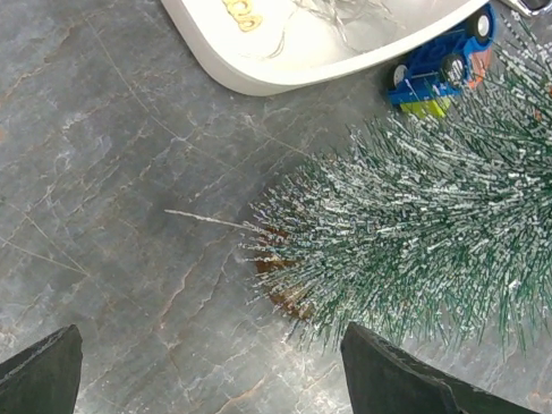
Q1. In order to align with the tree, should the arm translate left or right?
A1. right

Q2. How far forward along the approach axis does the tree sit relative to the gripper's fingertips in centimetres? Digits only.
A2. 5

